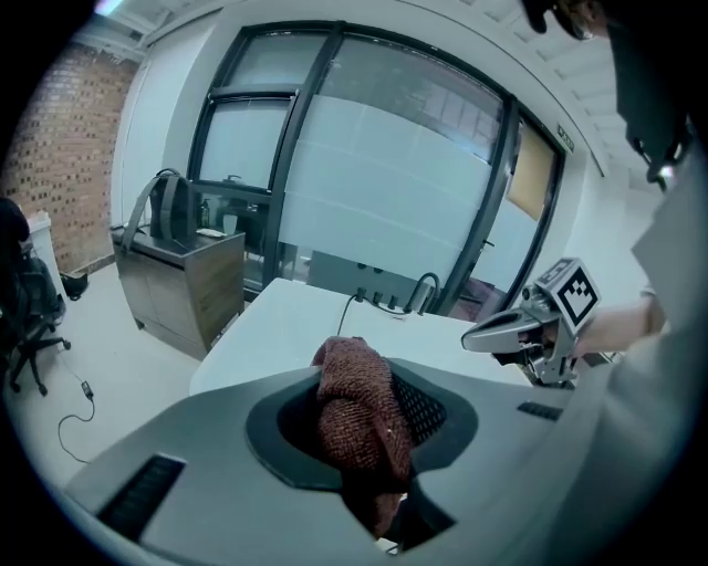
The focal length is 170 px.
For this image, determine the depth of the spot at pixel (482, 198).
The spot at pixel (482, 198) lies at roughly 45 in from the camera.
distance from the spot at pixel (454, 196) to the spot at pixel (374, 142)?
The actual distance between the spot at pixel (454, 196) and the spot at pixel (374, 142) is close to 29 in.
Distance of the spot at pixel (269, 197) from the lens?
The depth of the spot at pixel (269, 197) is 41 in.
Is the spot at pixel (374, 142) more than 90 in from where the picture was taken? Yes or no?
No.
what depth is the spot at pixel (471, 182) at
The spot at pixel (471, 182) appears at a camera distance of 43 in.
What distance is the spot at pixel (454, 196) from the camera at?
From where the picture was taken, the spot at pixel (454, 196) is about 45 in away.
